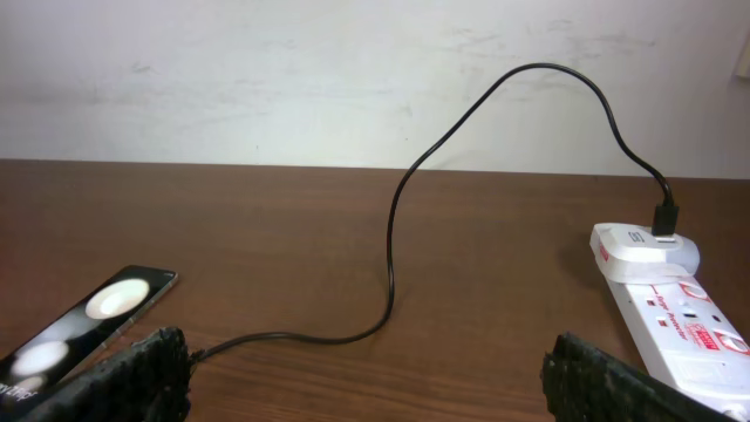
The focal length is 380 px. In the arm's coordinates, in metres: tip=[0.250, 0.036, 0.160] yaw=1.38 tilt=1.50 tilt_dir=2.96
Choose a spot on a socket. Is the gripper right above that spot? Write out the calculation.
Socket: at (668, 311)
Where the gripper would land: below the picture
Gap right in the picture ≈ 0.221 m
Gap up in the picture ≈ 0.156 m
Picture right, in the arm's axes = (cos(yaw), sin(yaw)) = (cos(1.38), sin(1.38)) = (0.190, 0.982)
Picture up, in the arm's axes = (-sin(yaw), cos(yaw)) = (-0.982, 0.190)
Move = gap right * picture right + gap up * picture up = 0.221 * (0.190, 0.982) + 0.156 * (-0.982, 0.190) = (-0.111, 0.247) m
Goal = tip + move = (0.250, 0.036) + (-0.111, 0.247) = (0.139, 0.283) m
Length of the move = sqrt((-0.111)^2 + 0.247^2) = 0.271 m
Lined up (within 0.02 m)? 0.271 >= 0.02, so no
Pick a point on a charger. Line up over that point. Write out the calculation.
Charger: at (665, 219)
Where the gripper would land: below the picture
Gap right in the picture ≈ 0.239 m
Gap up in the picture ≈ 0.209 m
Picture right, in the arm's axes = (cos(yaw), sin(yaw)) = (cos(1.38), sin(1.38)) = (0.190, 0.982)
Picture up, in the arm's axes = (-sin(yaw), cos(yaw)) = (-0.982, 0.190)
Move = gap right * picture right + gap up * picture up = 0.239 * (0.190, 0.982) + 0.209 * (-0.982, 0.190) = (-0.160, 0.274) m
Goal = tip + move = (0.250, 0.036) + (-0.160, 0.274) = (0.090, 0.310) m
Length of the move = sqrt((-0.160)^2 + 0.274^2) = 0.317 m
Lined up before moving (within 0.02 m)? 0.317 >= 0.02, so no
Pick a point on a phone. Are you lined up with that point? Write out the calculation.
Phone: at (95, 311)
Where the gripper would land: below the picture
Gap right in the picture ≈ -0.275 m
Gap up in the picture ≈ 0.200 m
Picture right, in the arm's axes = (cos(yaw), sin(yaw)) = (cos(1.38), sin(1.38)) = (0.190, 0.982)
Picture up, in the arm's axes = (-sin(yaw), cos(yaw)) = (-0.982, 0.190)
Move = gap right * picture right + gap up * picture up = -0.275 * (0.190, 0.982) + 0.200 * (-0.982, 0.190) = (-0.249, -0.232) m
Goal = tip + move = (0.250, 0.036) + (-0.249, -0.232) = (0.001, -0.196) m
Length of the move = sqrt((-0.249)^2 + (-0.232)^2) = 0.340 m
Lined up (within 0.02 m)? 0.340 >= 0.02, so no
